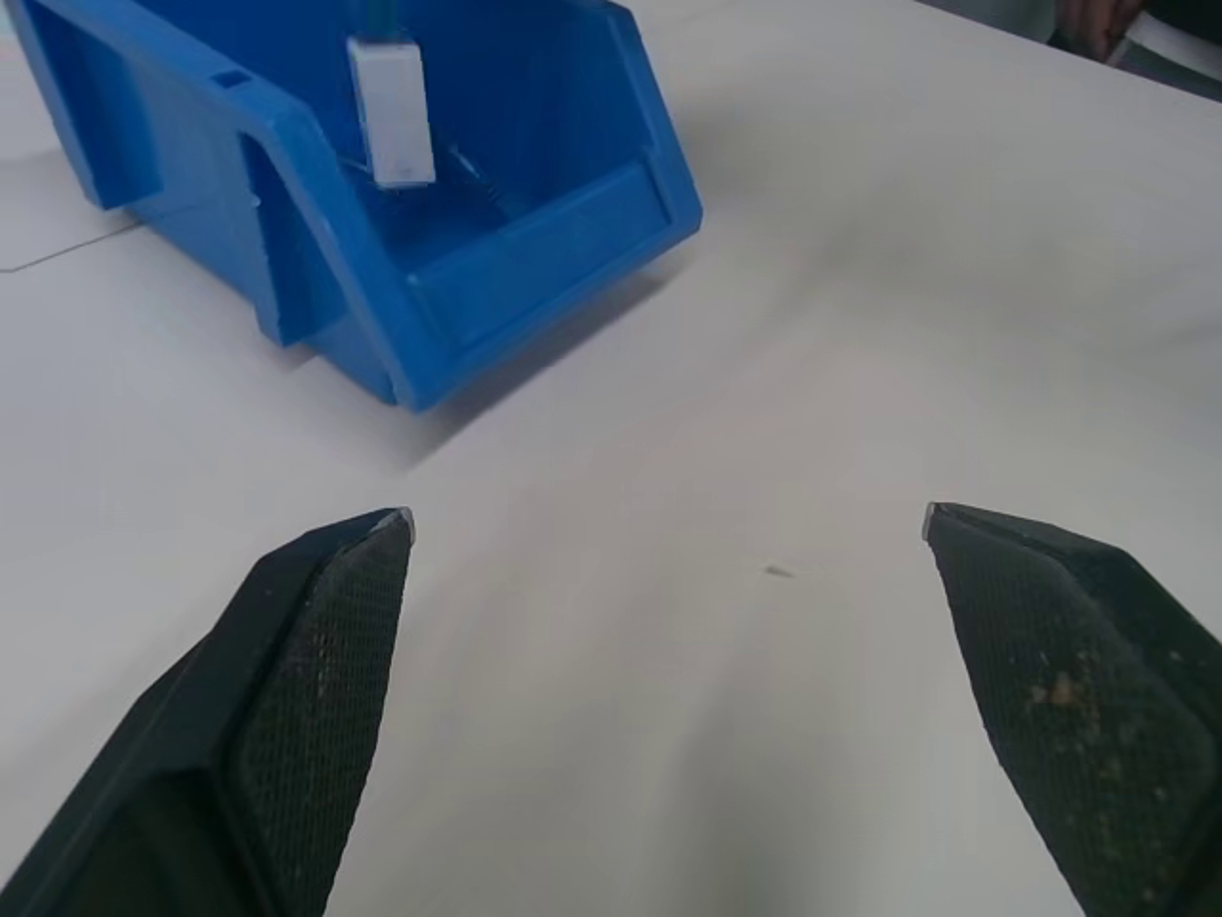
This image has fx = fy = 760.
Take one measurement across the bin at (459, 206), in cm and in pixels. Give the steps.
Actual size ≈ 19.2 cm
Edge pixels: (100, 206), (701, 206)
Size in the image = 701 − 100 = 601 px
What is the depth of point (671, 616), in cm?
18.1
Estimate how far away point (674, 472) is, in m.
0.214
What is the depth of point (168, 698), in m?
0.061
